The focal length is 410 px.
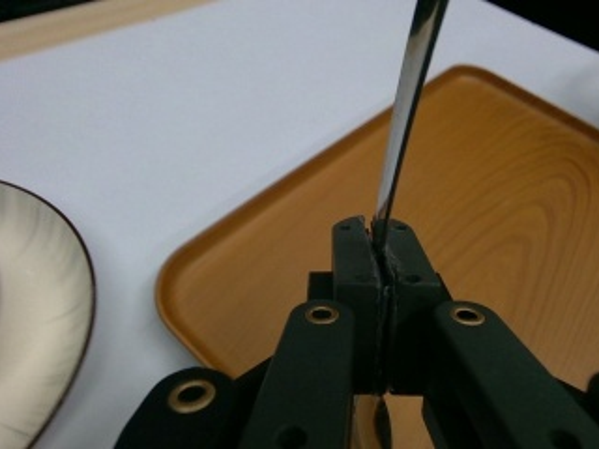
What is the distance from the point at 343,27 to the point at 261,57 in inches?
4.83

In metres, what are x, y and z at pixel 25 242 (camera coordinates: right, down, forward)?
(-0.139, 0.009, 0.218)

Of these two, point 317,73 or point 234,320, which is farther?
point 317,73

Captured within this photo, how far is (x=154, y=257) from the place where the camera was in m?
0.240

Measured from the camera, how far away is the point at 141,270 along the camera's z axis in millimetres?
234

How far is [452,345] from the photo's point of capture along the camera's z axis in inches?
2.47

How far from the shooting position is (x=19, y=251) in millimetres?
218

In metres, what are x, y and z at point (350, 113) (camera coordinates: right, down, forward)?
(0.045, -0.096, 0.349)

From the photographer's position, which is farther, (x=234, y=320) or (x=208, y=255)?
(x=208, y=255)

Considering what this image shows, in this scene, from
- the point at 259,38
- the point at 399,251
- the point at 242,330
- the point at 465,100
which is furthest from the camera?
the point at 259,38

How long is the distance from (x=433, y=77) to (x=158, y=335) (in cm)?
32.4

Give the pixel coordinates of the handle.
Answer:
[405,122]

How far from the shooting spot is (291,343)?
0.213ft

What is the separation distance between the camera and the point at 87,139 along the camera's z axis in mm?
295

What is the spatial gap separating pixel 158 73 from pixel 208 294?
22.0 centimetres

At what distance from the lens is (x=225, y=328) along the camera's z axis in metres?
0.213

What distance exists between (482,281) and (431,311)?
19.4cm

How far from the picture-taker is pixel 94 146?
0.958ft
